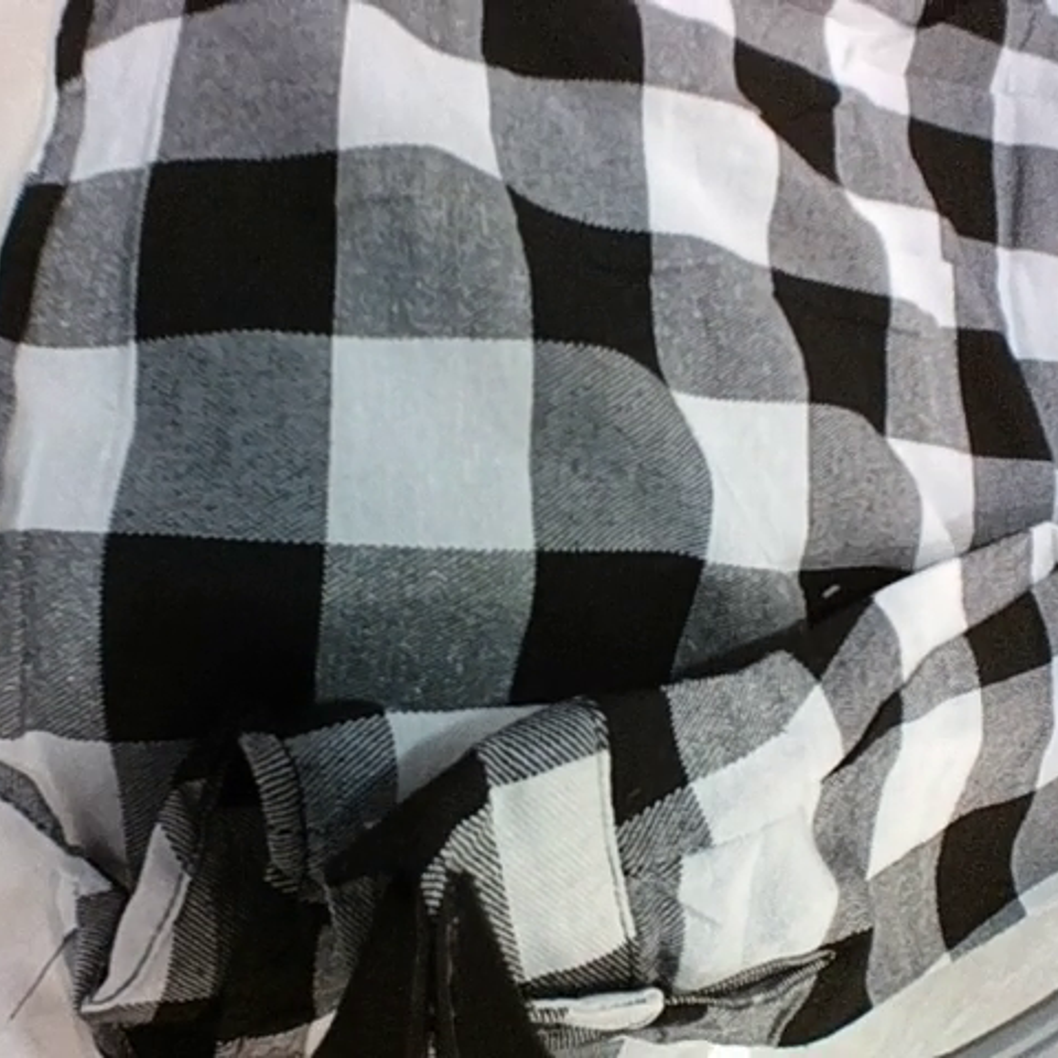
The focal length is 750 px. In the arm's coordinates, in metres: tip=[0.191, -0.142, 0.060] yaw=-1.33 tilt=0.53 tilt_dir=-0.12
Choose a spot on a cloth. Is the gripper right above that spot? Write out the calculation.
Cloth: at (646, 369)
Spot straight below the gripper: (430, 903)
Error right in the picture ≈ 0.058 m
Error up in the picture ≈ 0.088 m
Picture right, in the arm's axes = (cos(yaw), sin(yaw)) = (cos(-1.33), sin(-1.33)) = (0.238, -0.971)
Picture up, in the arm's axes = (-sin(yaw), cos(yaw)) = (0.971, 0.238)
Move = error right × picture right + error up × picture up = 0.058 × (0.238, -0.971) + 0.088 × (0.971, 0.238) = (0.099, -0.035) m
Goal = tip + move = (0.191, -0.142) + (0.099, -0.035) = (0.290, -0.177) m
Distance to move = √(0.099² + (-0.035)²) = 0.105 m
Lined up (within 0.02 m)? 0.105 ≥ 0.02, so no
